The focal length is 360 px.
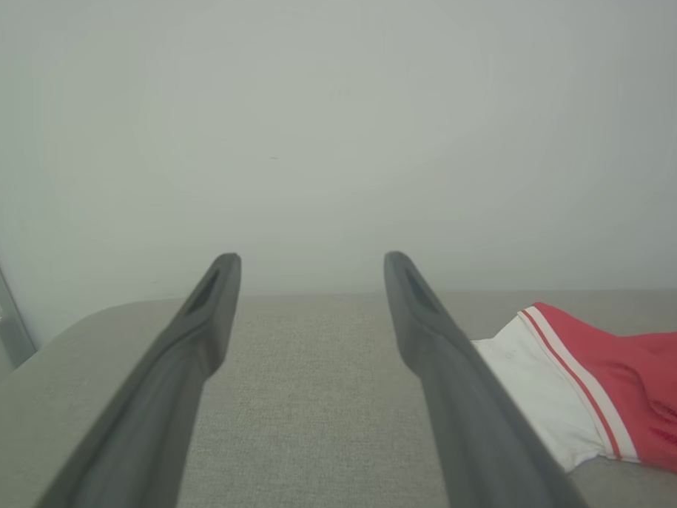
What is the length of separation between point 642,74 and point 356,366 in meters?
0.608

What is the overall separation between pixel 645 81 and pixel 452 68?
295mm

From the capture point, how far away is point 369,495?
0.240 metres

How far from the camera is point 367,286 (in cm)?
69.2

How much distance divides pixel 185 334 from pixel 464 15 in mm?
603

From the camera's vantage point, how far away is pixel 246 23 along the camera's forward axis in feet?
1.713

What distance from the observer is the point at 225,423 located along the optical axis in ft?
0.975

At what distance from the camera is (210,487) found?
249 millimetres

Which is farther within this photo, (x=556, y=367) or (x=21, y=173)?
(x=21, y=173)

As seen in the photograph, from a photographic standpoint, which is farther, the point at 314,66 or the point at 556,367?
the point at 314,66

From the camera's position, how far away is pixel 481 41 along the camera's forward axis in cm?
52.1

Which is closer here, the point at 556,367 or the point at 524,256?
the point at 556,367

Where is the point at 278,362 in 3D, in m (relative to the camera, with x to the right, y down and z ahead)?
(-0.061, 0.108, 0.364)

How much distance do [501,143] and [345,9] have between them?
0.316 m

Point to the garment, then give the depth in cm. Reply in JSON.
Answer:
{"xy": [660, 398], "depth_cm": 25.3}

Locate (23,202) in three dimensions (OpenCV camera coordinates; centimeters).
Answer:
(-61.1, -9.9, 65.6)

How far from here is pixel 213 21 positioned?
0.522 meters

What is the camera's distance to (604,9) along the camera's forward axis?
1.629ft
